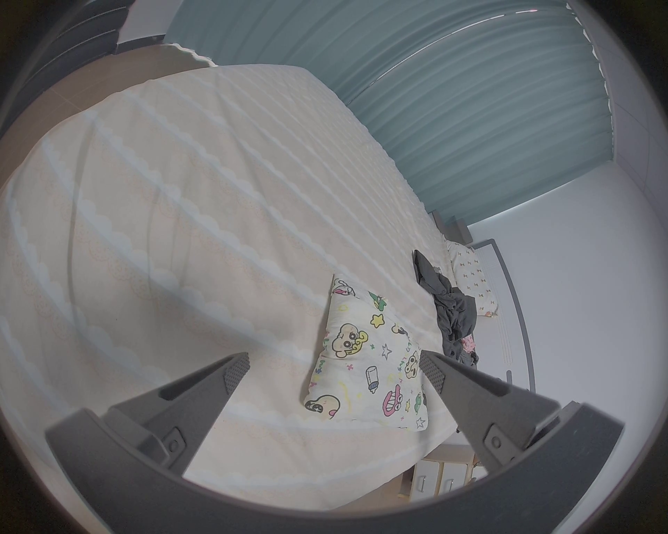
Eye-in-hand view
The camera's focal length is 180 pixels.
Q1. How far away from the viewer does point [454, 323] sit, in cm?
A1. About 61.0 cm from the camera.

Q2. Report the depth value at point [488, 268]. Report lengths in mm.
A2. Roughly 1324 mm.

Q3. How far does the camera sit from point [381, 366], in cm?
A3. About 21.3 cm.

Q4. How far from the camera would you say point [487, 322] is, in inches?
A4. Depth: 44.2 in.

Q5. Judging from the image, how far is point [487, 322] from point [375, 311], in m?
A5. Close to 1.503 m.

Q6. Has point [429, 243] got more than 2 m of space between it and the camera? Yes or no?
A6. No.

